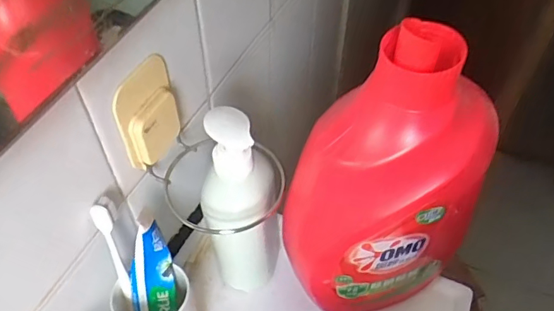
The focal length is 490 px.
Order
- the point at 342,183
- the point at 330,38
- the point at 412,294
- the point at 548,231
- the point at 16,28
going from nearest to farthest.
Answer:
the point at 342,183, the point at 16,28, the point at 412,294, the point at 330,38, the point at 548,231

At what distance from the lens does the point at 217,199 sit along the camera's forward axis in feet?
1.43

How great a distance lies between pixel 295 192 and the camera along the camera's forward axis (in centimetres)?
43.1

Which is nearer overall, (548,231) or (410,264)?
(410,264)

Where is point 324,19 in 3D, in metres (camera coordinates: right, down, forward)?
(0.102, -0.299, 1.128)

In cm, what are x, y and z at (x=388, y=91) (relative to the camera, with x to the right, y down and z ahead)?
(7.2, -4.1, 33.1)

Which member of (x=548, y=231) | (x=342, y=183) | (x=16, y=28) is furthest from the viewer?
(x=548, y=231)

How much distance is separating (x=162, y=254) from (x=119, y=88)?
153 millimetres

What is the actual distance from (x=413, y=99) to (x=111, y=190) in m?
0.26

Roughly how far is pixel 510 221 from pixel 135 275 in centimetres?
158.4

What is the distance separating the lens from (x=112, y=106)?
37.7 centimetres

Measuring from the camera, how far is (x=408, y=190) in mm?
356

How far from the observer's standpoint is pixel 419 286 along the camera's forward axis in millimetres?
509

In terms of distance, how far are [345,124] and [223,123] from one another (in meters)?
0.10

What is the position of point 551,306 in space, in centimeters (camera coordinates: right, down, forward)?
(74.1, 41.4, 134.4)

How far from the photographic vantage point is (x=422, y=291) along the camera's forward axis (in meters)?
0.52

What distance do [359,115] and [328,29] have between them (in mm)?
838

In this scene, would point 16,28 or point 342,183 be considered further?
point 16,28

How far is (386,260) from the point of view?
1.377ft

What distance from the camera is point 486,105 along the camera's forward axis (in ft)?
1.26

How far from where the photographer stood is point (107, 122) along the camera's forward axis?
1.237 feet

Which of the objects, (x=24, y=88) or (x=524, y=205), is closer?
(x=24, y=88)

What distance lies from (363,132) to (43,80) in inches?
12.02
